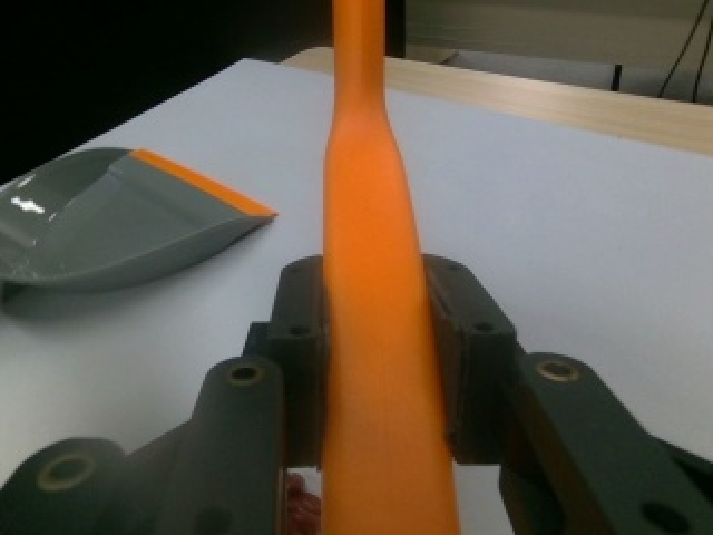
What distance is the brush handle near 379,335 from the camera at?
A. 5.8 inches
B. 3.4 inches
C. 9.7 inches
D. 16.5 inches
B
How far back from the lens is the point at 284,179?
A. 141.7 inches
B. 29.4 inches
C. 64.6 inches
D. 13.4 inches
D
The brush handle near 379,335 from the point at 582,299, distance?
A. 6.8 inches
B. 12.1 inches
A
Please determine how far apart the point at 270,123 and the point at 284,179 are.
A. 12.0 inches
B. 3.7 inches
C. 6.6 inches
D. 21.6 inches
B
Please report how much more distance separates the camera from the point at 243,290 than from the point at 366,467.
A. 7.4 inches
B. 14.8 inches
A
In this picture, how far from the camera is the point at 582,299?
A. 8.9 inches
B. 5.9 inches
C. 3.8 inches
A
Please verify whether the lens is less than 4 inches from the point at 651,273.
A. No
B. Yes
A
